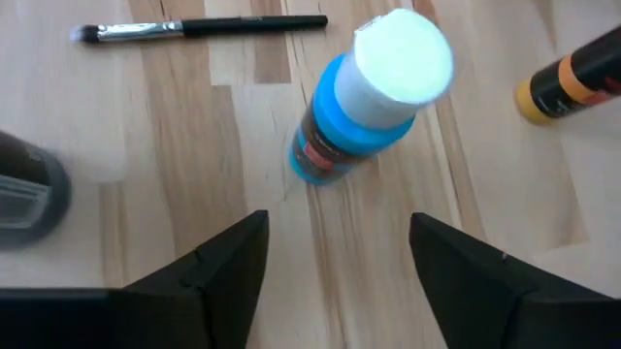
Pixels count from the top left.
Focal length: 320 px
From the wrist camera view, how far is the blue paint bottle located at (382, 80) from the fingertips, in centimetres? 5.4
